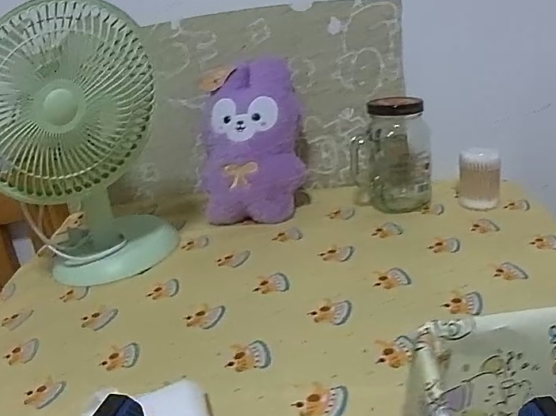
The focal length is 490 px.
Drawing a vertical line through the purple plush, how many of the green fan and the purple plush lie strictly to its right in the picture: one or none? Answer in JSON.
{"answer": "none"}

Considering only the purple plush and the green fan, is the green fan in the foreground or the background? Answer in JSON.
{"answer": "the foreground"}

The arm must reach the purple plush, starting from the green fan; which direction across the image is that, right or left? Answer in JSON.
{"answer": "right"}

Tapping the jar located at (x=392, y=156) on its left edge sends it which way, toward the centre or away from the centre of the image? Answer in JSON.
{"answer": "away from the centre"}

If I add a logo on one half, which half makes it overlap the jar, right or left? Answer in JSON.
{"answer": "right"}

